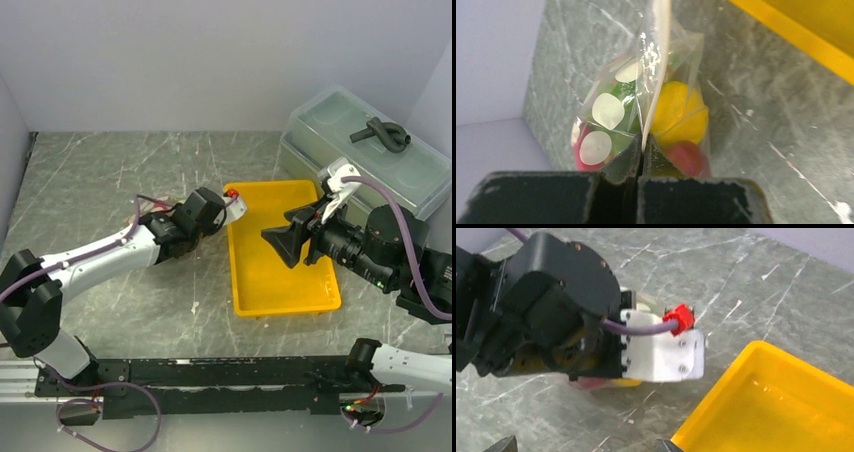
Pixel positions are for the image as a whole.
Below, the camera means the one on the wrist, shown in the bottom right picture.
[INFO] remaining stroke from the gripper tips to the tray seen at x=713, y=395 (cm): 24.6
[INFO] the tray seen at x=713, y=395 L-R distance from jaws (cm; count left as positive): -15.3
